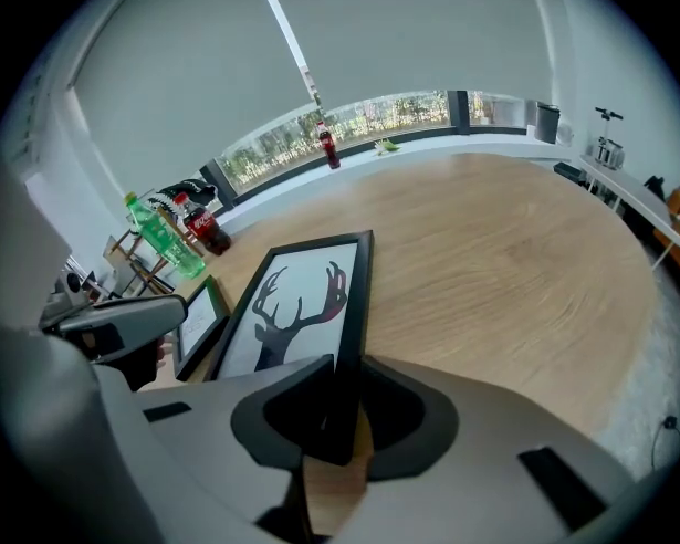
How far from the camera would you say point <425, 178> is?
282 millimetres

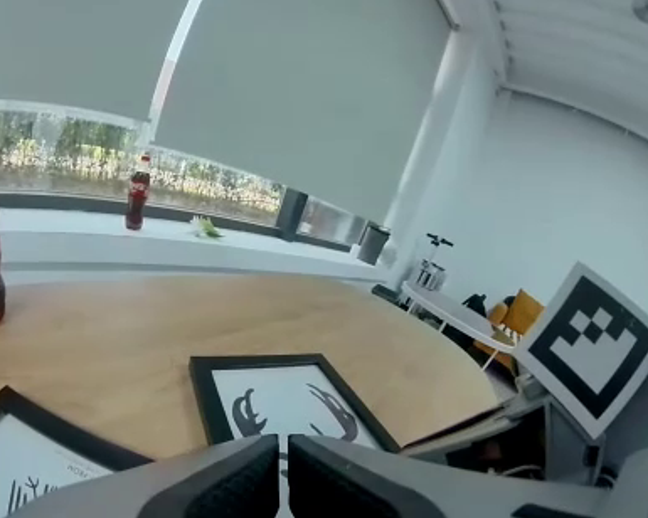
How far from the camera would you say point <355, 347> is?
370 millimetres

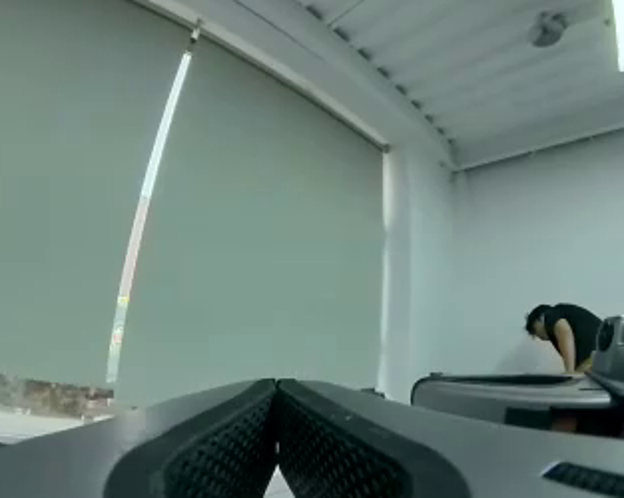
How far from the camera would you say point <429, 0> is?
1534 millimetres

